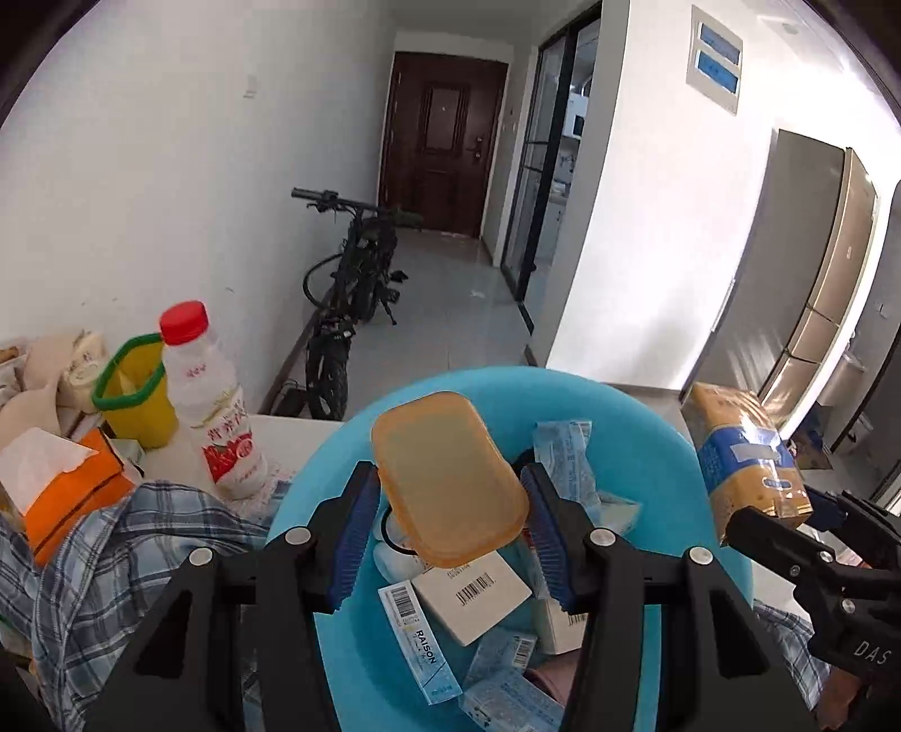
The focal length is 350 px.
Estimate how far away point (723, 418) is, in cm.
15.9
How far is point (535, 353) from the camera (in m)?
1.895
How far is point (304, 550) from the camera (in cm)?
7.0
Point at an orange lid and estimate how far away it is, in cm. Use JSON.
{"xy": [458, 499], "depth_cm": 10.6}
